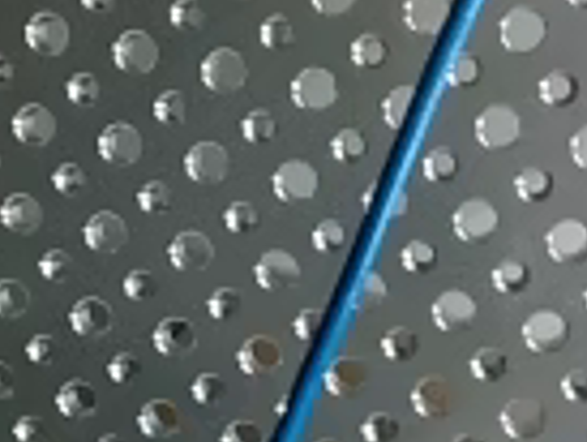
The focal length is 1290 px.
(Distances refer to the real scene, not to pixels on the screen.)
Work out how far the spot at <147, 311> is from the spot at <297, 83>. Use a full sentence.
Measured point to point, the spot at <147, 311> and the spot at <297, 83> are 6.1 centimetres apart.
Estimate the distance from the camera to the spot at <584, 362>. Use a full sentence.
Relative to the camera, the spot at <584, 362> sits at a depth of 27.9 centimetres.
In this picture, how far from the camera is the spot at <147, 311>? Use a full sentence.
Looking through the camera, the spot at <147, 311> is about 29.1 centimetres away.
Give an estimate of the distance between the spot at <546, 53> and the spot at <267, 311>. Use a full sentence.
The real-world distance between the spot at <546, 53> and the spot at <267, 311> is approximately 8.0 centimetres.
